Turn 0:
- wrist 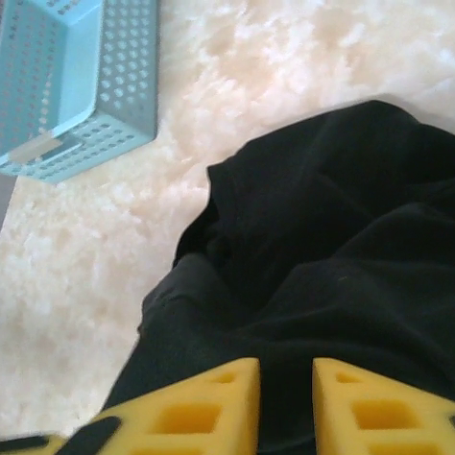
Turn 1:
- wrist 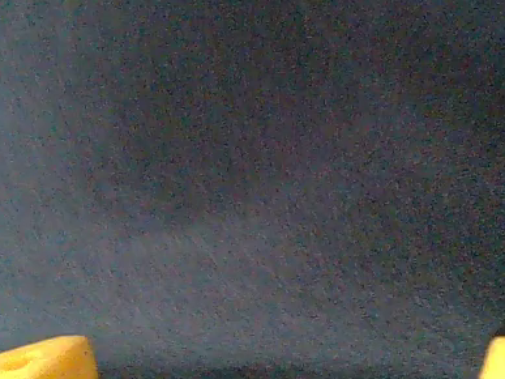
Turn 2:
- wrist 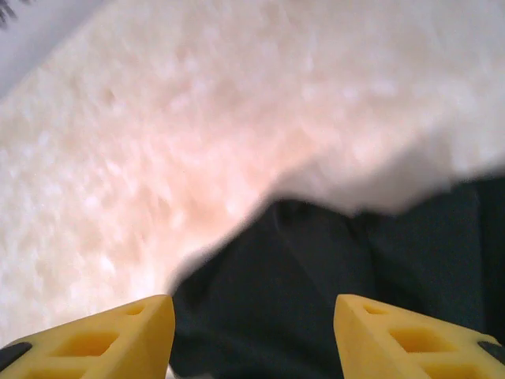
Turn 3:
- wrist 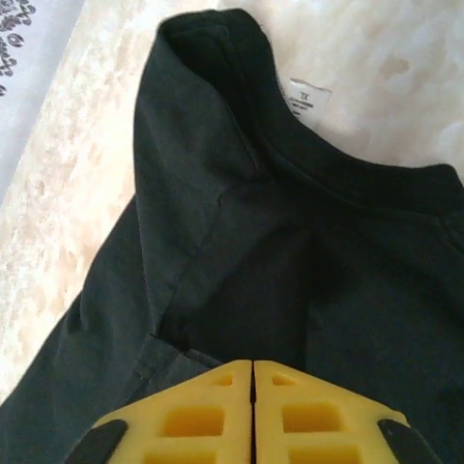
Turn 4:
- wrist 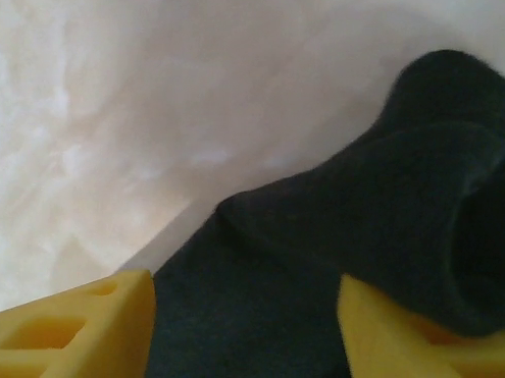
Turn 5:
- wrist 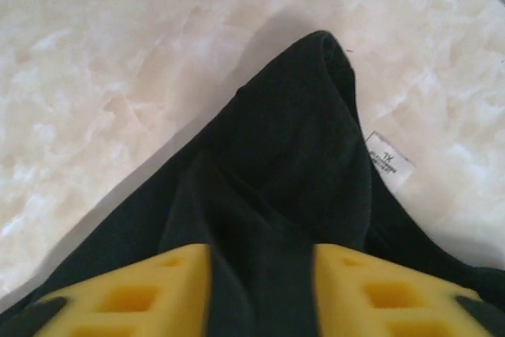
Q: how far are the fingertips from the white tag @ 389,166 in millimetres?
123 millimeters
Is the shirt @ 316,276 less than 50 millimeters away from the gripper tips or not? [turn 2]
no
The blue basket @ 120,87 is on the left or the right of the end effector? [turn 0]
left
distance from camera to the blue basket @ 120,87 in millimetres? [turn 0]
382 millimeters
